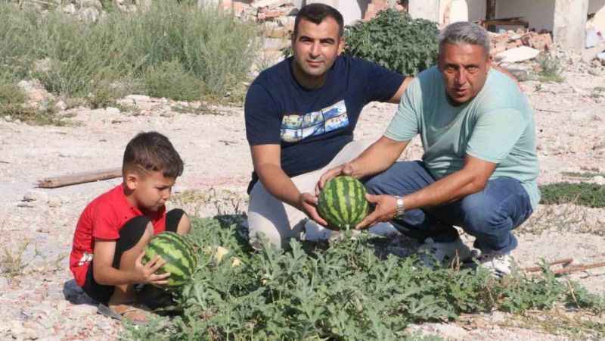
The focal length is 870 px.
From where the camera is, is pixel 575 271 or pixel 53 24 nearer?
pixel 575 271

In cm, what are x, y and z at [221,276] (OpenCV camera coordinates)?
(-39, 52, 427)

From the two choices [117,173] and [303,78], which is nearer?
[303,78]

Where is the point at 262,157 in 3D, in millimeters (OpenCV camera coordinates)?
(-232, -73, 5117)

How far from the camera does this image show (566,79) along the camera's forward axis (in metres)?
15.0

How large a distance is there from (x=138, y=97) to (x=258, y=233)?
7091 millimetres

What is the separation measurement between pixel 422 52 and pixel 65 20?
5.21m

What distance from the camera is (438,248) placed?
17.9ft

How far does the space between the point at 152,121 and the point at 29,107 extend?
1440 millimetres

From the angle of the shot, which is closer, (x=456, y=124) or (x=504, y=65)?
(x=456, y=124)

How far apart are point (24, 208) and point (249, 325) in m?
3.18

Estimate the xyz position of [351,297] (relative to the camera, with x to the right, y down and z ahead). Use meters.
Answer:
(0.22, 0.58, 3.98)

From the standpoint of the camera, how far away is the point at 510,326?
4395 mm

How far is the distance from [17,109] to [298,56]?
5.84 m

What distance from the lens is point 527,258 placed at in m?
5.61

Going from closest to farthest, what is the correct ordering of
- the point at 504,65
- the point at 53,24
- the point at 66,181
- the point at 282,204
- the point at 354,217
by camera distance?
the point at 354,217
the point at 282,204
the point at 66,181
the point at 53,24
the point at 504,65

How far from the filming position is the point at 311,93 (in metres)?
5.38

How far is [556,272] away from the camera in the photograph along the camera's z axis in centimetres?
509

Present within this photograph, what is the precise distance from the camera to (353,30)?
13852mm

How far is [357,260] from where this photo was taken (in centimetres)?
458

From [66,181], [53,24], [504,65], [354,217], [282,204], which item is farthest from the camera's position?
[504,65]

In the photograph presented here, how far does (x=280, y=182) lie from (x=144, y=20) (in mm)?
8461

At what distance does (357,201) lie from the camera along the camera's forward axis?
470cm
